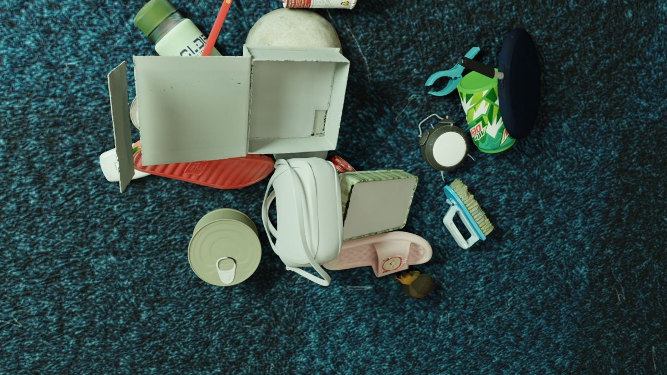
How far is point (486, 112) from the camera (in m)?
0.85
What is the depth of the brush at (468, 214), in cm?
96.7
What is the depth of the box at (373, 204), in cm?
87.0
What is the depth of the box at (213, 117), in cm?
72.0
